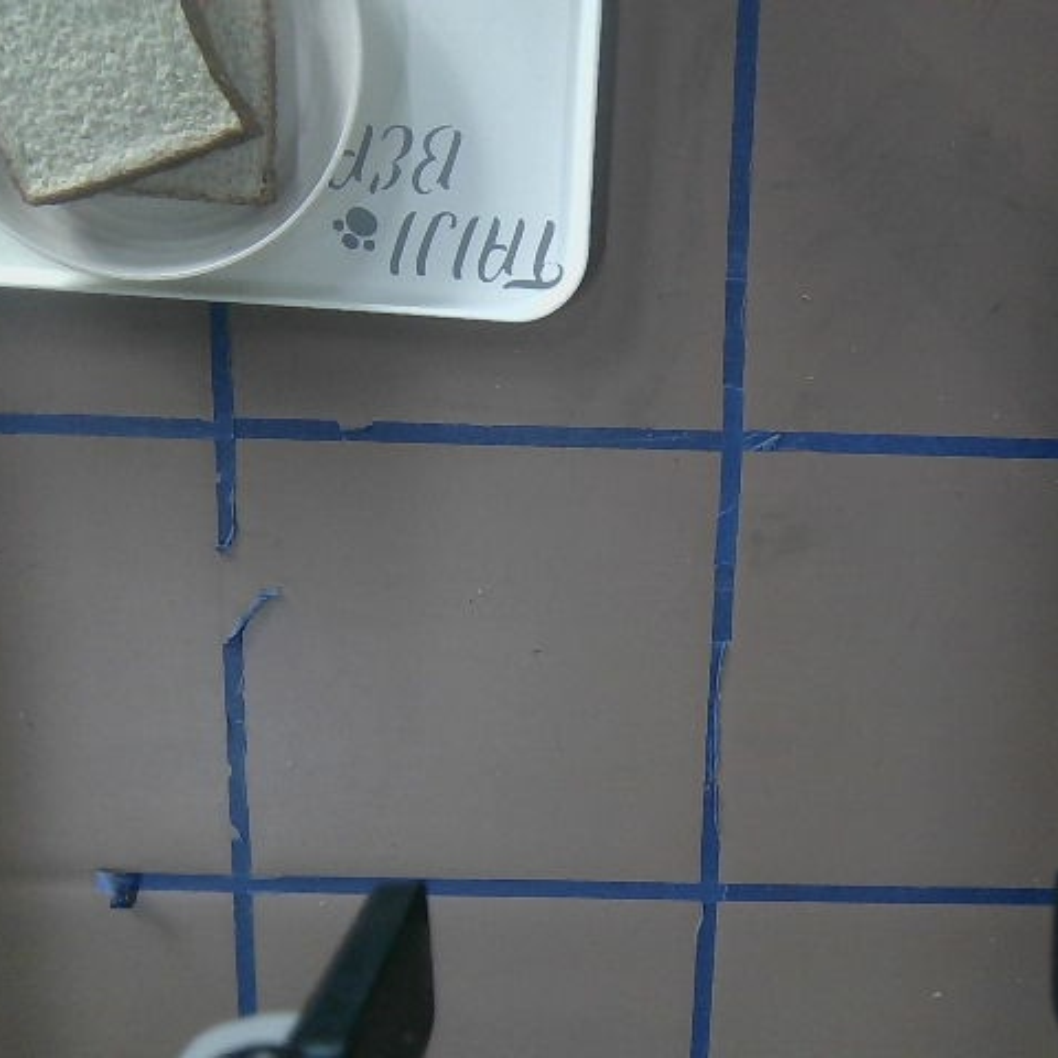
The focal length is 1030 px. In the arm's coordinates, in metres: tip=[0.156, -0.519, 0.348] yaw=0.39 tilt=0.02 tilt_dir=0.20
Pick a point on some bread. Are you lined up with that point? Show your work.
Bread: pixel (98, 93)
Going straight down, the gripper lands at: (670, 565)
Offset right in the picture ≈ -0.239 m
Offset up in the picture ≈ 0.214 m
Picture right, in the arm's axes = (cos(yaw), sin(yaw)) = (cos(0.39), sin(0.39)) = (0.925, 0.380)
Picture up, in the arm's axes = (-sin(yaw), cos(yaw)) = (-0.380, 0.925)
Move = offset right · picture right + offset up · picture up = -0.239 · (0.925, 0.380) + 0.214 · (-0.380, 0.925) = (-0.302, 0.107) m
New position = tip + move = (0.156, -0.519) + (-0.302, 0.107) = (-0.146, -0.412) m
Length of the move = √((-0.302)² + 0.107²) = 0.320 m
Lined up (within 0.02 m)? 0.320 ≥ 0.02, so no
